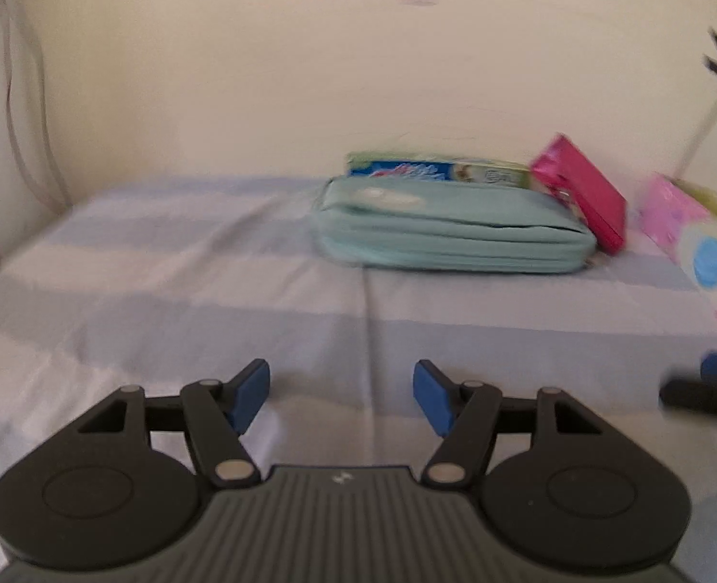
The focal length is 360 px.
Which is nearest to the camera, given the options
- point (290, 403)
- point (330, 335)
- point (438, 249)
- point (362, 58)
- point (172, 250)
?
point (290, 403)

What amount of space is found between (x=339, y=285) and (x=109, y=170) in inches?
16.55

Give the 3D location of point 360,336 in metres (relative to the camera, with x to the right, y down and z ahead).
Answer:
(0.001, 0.024, 0.188)

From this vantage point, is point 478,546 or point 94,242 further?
point 94,242

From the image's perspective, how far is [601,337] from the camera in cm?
18.3

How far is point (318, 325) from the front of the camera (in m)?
0.194

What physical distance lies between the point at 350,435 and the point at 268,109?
0.347 m

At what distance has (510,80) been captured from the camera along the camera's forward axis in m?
0.305

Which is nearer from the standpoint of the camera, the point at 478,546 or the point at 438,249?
the point at 478,546

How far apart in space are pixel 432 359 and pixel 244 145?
0.332 meters

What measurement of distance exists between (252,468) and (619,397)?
184mm

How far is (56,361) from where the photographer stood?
15.8 cm

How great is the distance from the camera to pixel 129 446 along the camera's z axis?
59 millimetres

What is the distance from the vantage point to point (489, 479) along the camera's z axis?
0.058m

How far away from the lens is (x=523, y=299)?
21.3 centimetres

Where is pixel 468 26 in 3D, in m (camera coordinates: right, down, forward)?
(0.116, -0.267, 0.276)

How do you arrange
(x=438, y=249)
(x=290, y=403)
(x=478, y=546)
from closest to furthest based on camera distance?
(x=478, y=546), (x=290, y=403), (x=438, y=249)

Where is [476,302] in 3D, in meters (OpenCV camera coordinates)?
(0.073, 0.007, 0.212)

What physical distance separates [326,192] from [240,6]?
0.250 m

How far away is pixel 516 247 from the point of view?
9.01 inches

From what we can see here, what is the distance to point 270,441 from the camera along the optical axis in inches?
5.36

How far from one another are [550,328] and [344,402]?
5.13 inches

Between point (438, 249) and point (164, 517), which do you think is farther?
point (438, 249)
